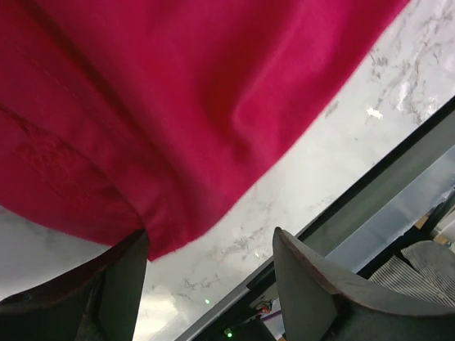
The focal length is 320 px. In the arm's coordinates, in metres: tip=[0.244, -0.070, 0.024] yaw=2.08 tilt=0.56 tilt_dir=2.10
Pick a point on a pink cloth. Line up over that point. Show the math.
Pink cloth: pixel (105, 118)
Where the gripper would land: (204, 232)
Offset right in the picture ~ -0.027 m
Offset up in the picture ~ 0.070 m
Picture right, in the arm's axes = (cos(yaw), sin(yaw)) = (cos(2.08), sin(2.08)) = (-0.487, 0.873)
Picture up, in the arm's axes = (-sin(yaw), cos(yaw)) = (-0.873, -0.487)
Move = offset right * picture right + offset up * picture up = -0.027 * (-0.487, 0.873) + 0.070 * (-0.873, -0.487) = (-0.048, -0.058) m
New position = tip + move = (0.244, -0.070) + (-0.048, -0.058) = (0.196, -0.128) m
Distance to move = sqrt((-0.048)**2 + (-0.058)**2) = 0.075 m
Lined up to begin with (within 0.02 m)? 0.075 >= 0.02, so no
